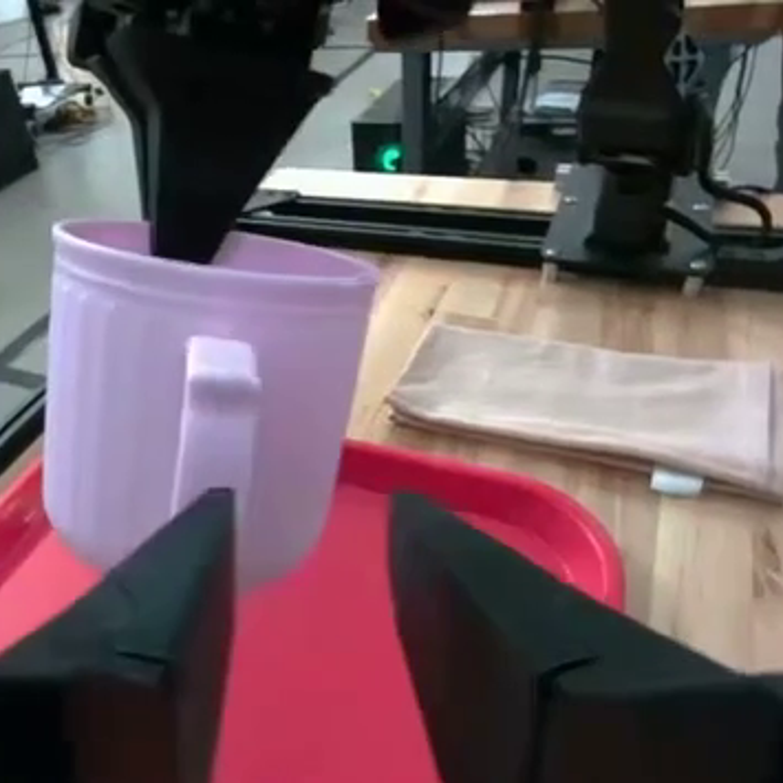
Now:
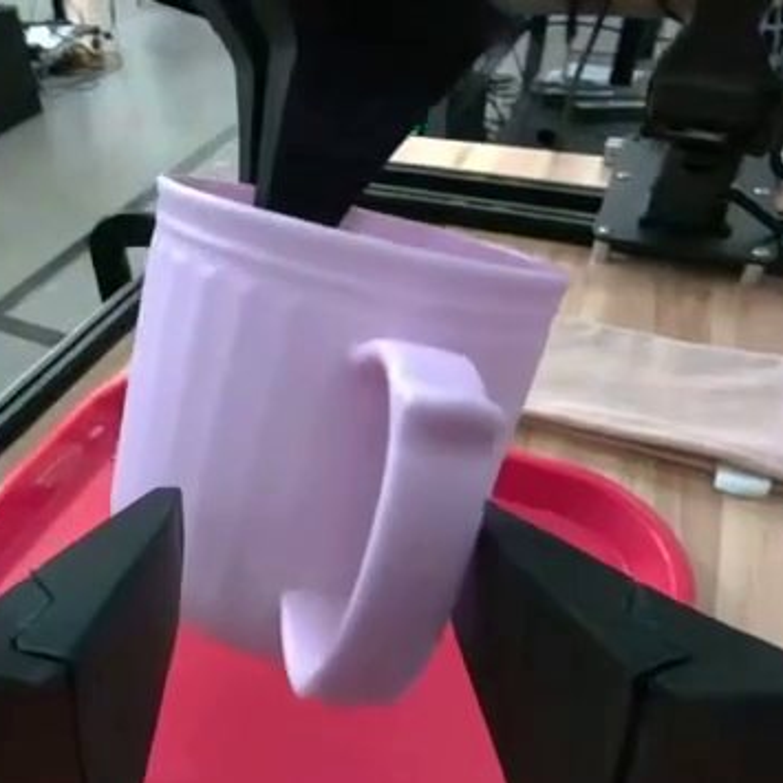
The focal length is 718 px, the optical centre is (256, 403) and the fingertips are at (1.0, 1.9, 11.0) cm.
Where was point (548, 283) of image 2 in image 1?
[348, 288]
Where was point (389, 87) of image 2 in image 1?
[244, 136]
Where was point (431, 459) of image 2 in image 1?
[216, 421]
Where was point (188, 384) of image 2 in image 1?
[79, 403]
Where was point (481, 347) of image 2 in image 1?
[299, 346]
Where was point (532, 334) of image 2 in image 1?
[347, 332]
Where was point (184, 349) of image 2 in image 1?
[73, 370]
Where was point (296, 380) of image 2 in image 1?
[155, 387]
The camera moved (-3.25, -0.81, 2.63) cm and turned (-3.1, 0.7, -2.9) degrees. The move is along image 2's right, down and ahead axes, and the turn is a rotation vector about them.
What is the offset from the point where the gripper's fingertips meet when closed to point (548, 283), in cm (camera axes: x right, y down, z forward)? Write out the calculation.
Same point in image 1: (348, 288)
Lens distortion: small
With the camera's turn undone = (348, 288) rotated by (3.1, -0.7, 2.9) degrees = (347, 253)
Shift in x = 347 - 548 = -201 px
Pixels from centre = 347 - 256 = 91 px
Depth = (focal length · move right - pixels from centre · move ahead) / shift = (718 · (-3.25) - 91 · 2.63) / (-201) = (-2333.5 - 239.33) / (-201) = -2572.83 / (-201) = 12.8 cm
Right of the camera = (x - centre x) · depth / focal length = (548 - 256) · 12.8 / 718 = 5.2 cm
Down from the camera = (y - centre y) · depth / focal length = (283 - 403) · 12.8 / 718 = -2.1 cm
Offset = (right, down, depth) - fingertips = (5.2, -2.1, 12.8) - (1.0, 1.9, 11.0) = (4.2, -4.0, 1.8) cm
Would closing now pinch that exact spot? no
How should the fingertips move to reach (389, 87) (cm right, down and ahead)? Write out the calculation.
Same point in image 1: (244, 136)
Lens distortion: small
With the camera's turn undone = (244, 136) rotated by (3.1, -0.7, 2.9) degrees = (250, 90)
Shift in x = 250 - 389 = -139 px
Pixels from centre = 250 - 256 = -6 px
Depth = (focal length · move right - pixels from centre · move ahead) / shift = (718 · (-3.25) - (-6) · 2.63) / (-139) = (-2333.5 - (-15.78)) / (-139) = -2317.72 / (-139) = 16.7 cm
Right of the camera = (x - centre x) · depth / focal length = (389 - 256) · 16.7 / 718 = 3.1 cm
Down from the camera = (y - centre y) · depth / focal length = (87 - 403) · 16.7 / 718 = -7.3 cm
Offset = (right, down, depth) - fingertips = (3.1, -7.3, 16.7) - (1.0, 1.9, 11.0) = (2.1, -9.2, 5.7) cm
Would closing now pinch that exact spot? no
